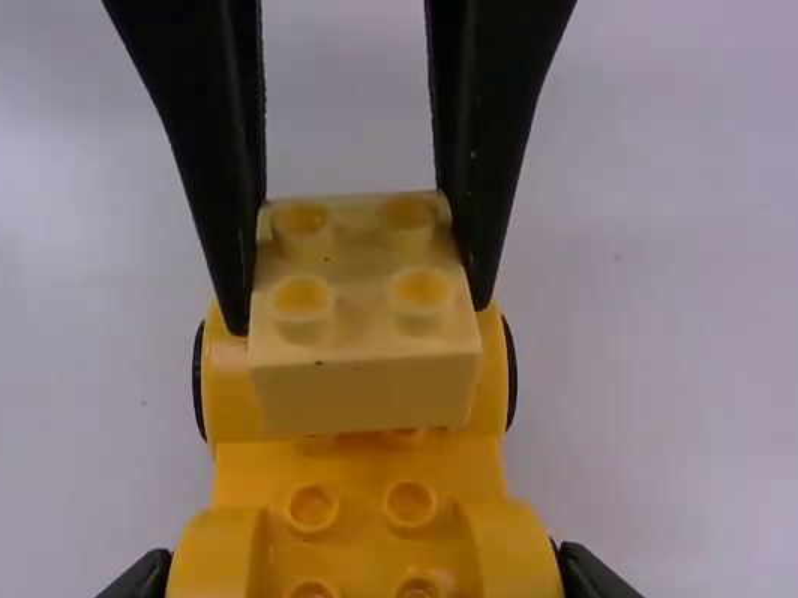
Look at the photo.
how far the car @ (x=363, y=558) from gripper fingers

That's about 0.4 cm.

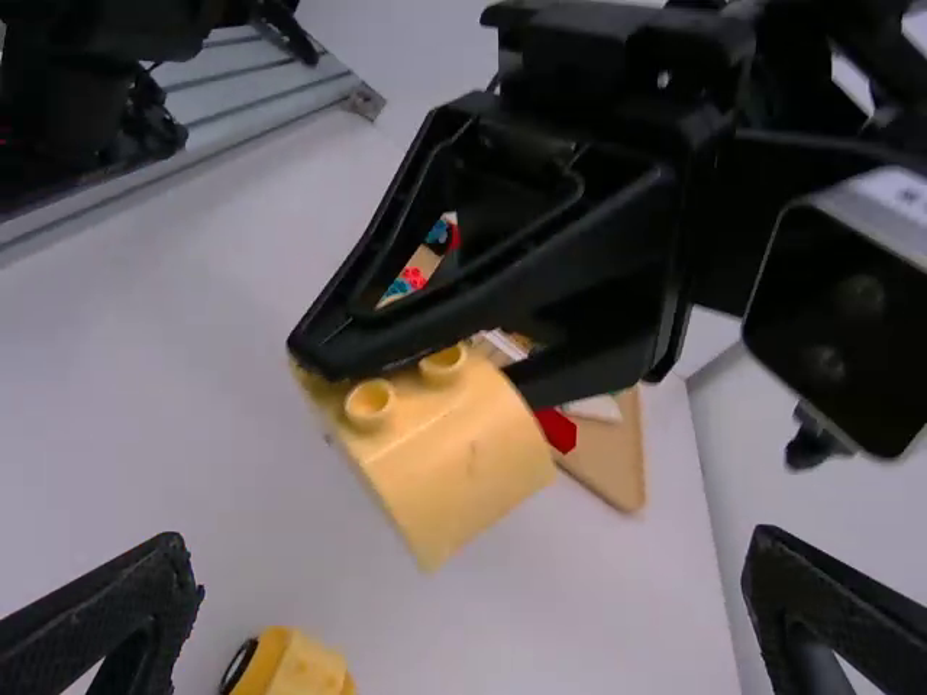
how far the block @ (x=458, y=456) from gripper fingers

That's about 1.8 cm.

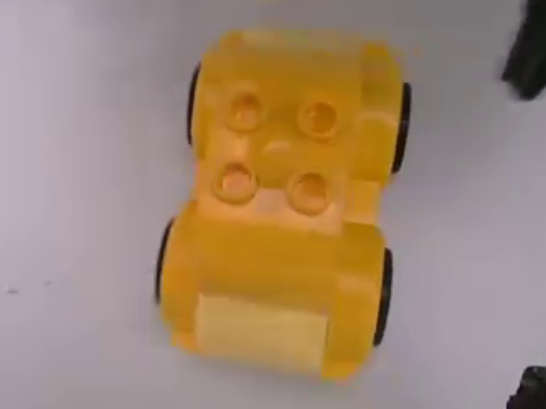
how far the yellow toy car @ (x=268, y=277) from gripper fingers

That's about 6.0 cm.

